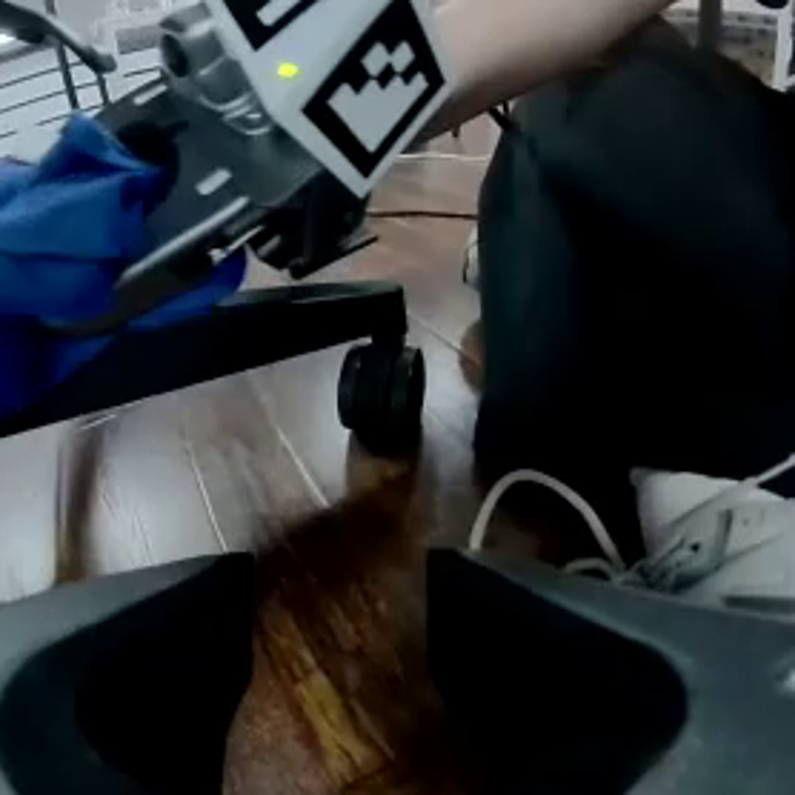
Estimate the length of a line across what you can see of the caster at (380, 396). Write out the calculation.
True size ≈ 6.3 cm
Edge pixels: (376, 450), (384, 347)
Size in pixels = √((384 − 376)² + (450 − 347)²) = 103 px
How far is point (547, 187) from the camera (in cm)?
21.8
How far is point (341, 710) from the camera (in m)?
0.15
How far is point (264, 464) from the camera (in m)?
0.27
